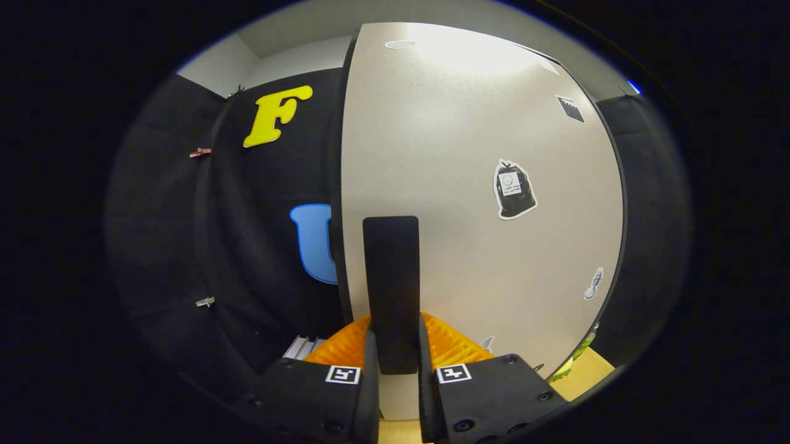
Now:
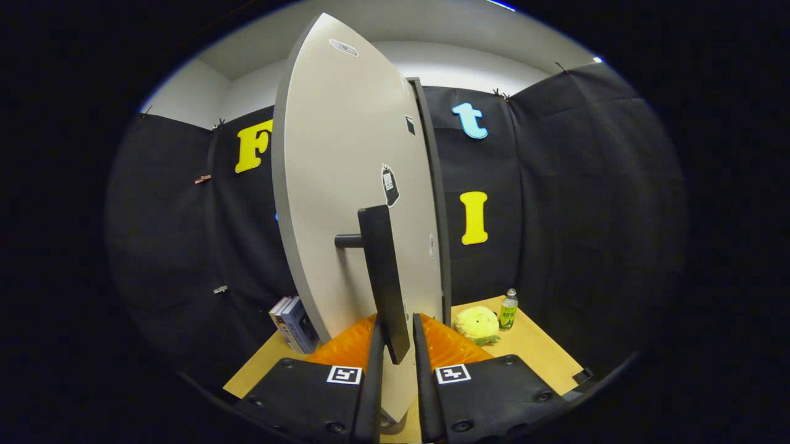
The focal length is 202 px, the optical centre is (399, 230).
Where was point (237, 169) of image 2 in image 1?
[246, 142]
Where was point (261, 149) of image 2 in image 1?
[285, 119]
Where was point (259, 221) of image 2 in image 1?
[265, 214]
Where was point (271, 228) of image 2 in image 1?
[281, 225]
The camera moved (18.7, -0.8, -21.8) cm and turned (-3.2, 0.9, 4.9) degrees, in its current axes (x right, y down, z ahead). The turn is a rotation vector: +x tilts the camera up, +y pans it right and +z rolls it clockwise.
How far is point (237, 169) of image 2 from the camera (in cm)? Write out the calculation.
Match in image 1: (246, 142)
Lens distortion: too large to triangulate
Depth by eye ≈ 77.4 cm
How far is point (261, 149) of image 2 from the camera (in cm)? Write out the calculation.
Match in image 1: (285, 119)
Lens distortion: too large to triangulate
Depth by eye ≈ 77.8 cm
